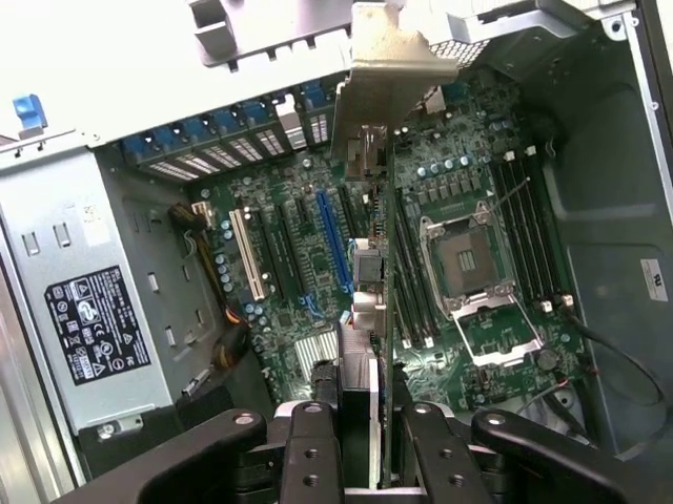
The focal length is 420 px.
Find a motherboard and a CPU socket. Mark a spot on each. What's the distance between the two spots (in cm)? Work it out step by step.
Motherboard: at (475, 231), depth ≈ 38.9 cm
CPU socket: at (470, 277), depth ≈ 39.1 cm
Offset across the image ≈ 4.4 cm
Depth offset = 39.1 − 38.9 = 0.2 cm
Total distance = √(offset across the image² + depth offset²) = √(4.4² + 0.2²) = 4.4 cm
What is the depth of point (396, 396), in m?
0.122
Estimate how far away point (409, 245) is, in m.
0.389
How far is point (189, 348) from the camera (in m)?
0.304
